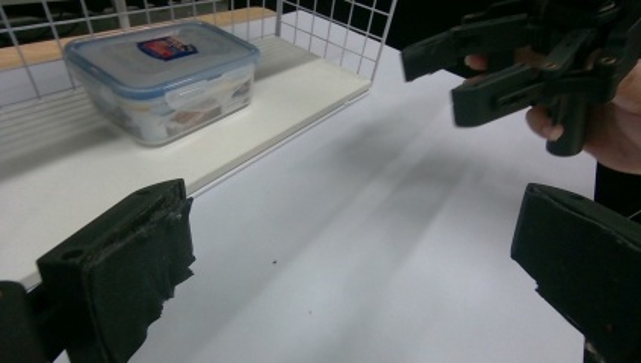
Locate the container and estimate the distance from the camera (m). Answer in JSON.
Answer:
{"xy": [162, 80], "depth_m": 0.218}

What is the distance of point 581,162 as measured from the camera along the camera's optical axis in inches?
14.46

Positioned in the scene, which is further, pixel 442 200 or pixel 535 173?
pixel 535 173

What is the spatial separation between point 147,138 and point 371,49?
38.1 cm

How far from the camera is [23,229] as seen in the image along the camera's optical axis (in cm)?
18.0

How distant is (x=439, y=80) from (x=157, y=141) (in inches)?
15.15

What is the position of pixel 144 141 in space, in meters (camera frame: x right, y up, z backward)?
(-0.129, 0.030, -0.239)

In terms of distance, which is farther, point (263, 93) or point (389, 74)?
point (389, 74)

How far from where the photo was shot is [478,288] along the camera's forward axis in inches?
8.68

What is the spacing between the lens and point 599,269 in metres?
0.067

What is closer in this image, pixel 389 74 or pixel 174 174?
pixel 174 174

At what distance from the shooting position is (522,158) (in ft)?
1.157

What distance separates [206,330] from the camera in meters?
0.172

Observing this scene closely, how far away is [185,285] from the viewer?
7.36 inches

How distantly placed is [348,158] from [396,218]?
7.5 centimetres

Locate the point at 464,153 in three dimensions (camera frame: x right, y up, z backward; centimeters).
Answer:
(14.9, 2.9, -33.9)

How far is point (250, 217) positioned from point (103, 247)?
0.573 feet

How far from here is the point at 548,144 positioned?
24.8 centimetres
